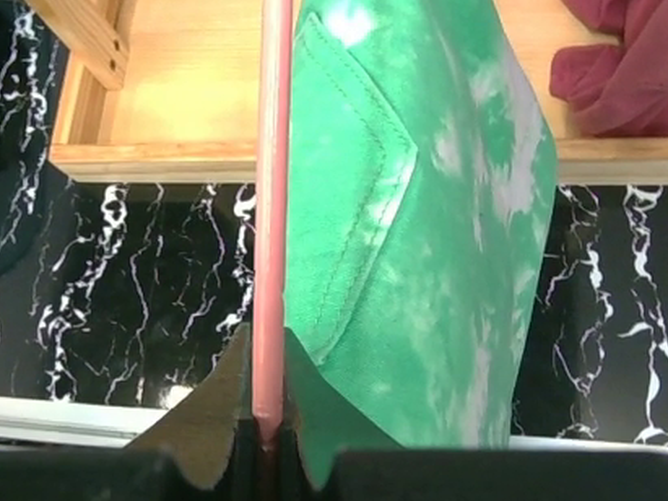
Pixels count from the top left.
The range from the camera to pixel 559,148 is 485 millimetres.
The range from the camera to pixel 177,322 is 541 millimetres.
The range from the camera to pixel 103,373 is 537 millimetres.
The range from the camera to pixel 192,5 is 623 millimetres.
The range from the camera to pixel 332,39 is 208 millimetres.
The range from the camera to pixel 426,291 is 188 millimetres.
